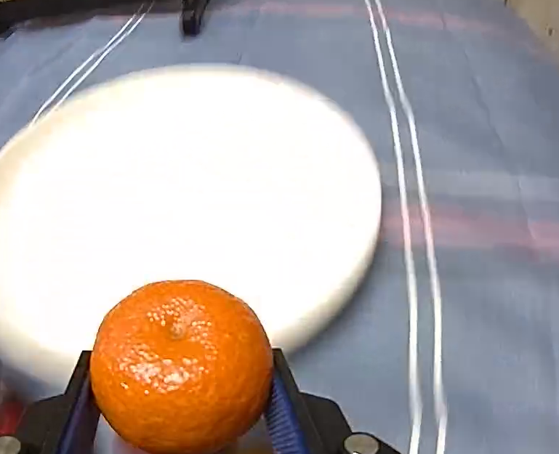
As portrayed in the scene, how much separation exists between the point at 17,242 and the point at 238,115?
0.594ft

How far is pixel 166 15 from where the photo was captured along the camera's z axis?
0.533m

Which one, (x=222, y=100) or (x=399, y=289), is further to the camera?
(x=222, y=100)

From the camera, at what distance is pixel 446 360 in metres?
0.204

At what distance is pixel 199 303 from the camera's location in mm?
101

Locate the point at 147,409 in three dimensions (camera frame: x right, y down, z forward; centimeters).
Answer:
(-2.7, 3.8, 8.5)

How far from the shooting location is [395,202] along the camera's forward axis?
0.276 meters

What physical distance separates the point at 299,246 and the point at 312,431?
16.6 centimetres

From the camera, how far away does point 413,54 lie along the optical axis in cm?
40.7

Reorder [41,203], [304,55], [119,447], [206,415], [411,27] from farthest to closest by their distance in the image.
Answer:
[411,27] > [304,55] > [41,203] > [119,447] > [206,415]

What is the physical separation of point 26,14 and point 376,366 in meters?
0.618

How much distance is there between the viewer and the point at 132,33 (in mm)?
494

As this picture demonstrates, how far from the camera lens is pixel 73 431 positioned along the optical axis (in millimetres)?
78

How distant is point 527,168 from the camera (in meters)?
0.295

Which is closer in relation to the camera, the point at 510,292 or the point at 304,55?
the point at 510,292

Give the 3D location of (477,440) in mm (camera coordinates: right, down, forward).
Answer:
(96, 94, 174)

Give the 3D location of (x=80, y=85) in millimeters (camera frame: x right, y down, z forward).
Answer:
(-192, -145, 397)

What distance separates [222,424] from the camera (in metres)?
0.087

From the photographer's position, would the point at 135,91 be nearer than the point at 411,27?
Yes

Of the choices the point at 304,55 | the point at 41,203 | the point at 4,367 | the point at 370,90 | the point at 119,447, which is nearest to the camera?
the point at 119,447

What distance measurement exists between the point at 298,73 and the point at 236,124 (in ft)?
0.340

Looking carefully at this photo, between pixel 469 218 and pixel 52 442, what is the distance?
25.6cm

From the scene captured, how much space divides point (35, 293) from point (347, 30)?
398 mm
